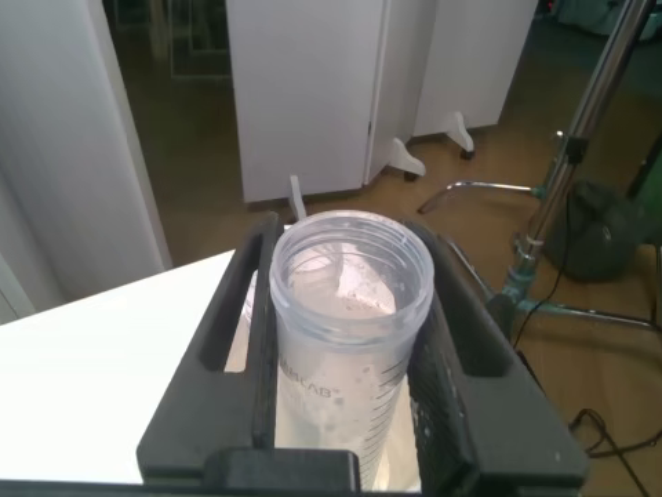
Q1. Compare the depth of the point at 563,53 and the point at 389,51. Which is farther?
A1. the point at 563,53

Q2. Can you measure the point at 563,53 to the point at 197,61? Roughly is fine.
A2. 202 cm

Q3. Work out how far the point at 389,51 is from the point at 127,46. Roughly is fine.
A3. 190 cm

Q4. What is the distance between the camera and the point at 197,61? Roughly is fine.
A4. 230 cm

